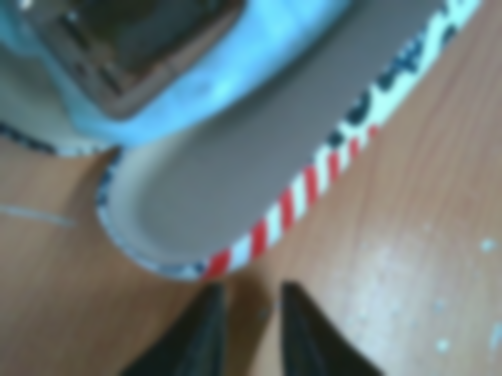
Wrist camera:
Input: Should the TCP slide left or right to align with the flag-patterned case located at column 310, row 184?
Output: Right.
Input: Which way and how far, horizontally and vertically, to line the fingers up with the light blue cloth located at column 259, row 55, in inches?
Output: Right: 0.1 inches, up: 2.7 inches.
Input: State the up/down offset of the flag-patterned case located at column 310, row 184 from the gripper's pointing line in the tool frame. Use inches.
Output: Up: 1.8 inches.
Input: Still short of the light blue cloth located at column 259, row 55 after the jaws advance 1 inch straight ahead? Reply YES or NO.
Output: YES.
